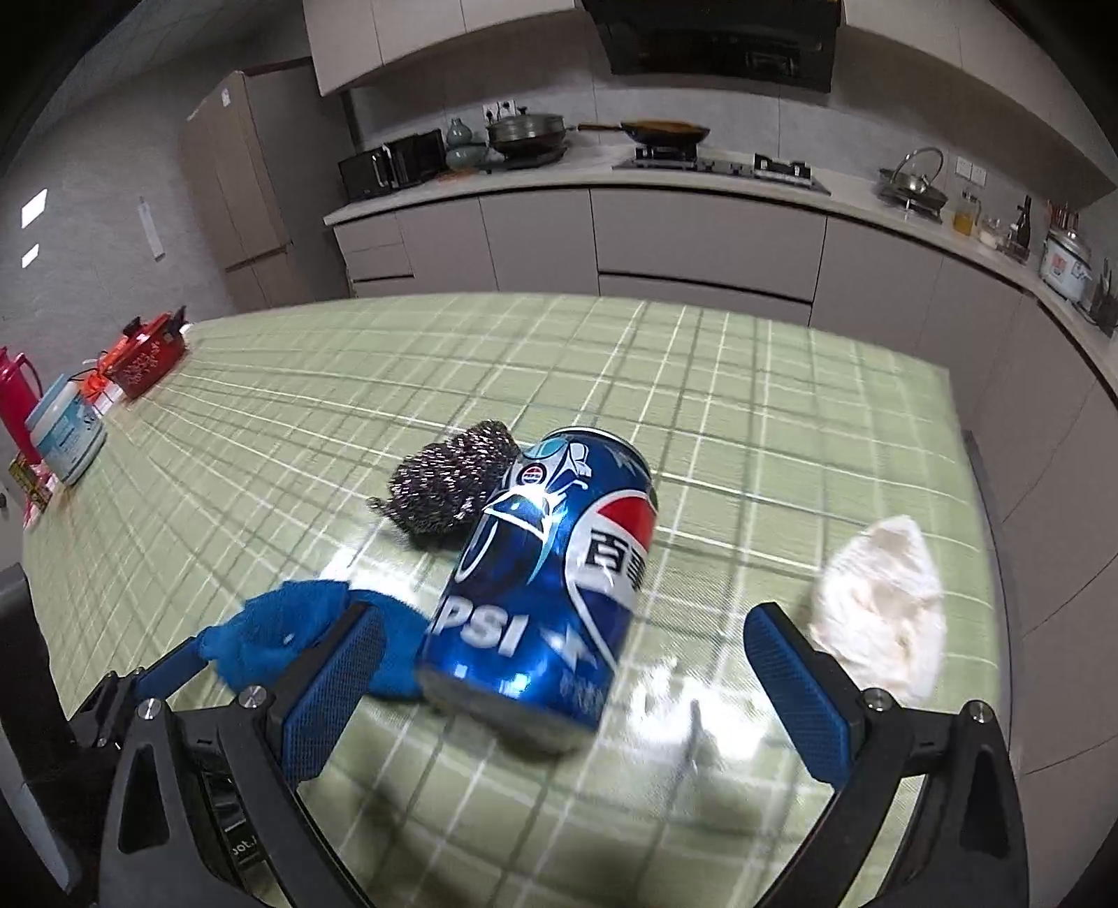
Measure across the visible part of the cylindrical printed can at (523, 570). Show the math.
True span ≈ 5.7 cm
Edges: (464, 549), (632, 611)
Apparent span = √((632 - 464)² + (611 - 549)²) = 179 px
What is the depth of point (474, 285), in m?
1.619
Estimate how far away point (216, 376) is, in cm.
40.4
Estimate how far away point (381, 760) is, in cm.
13.6
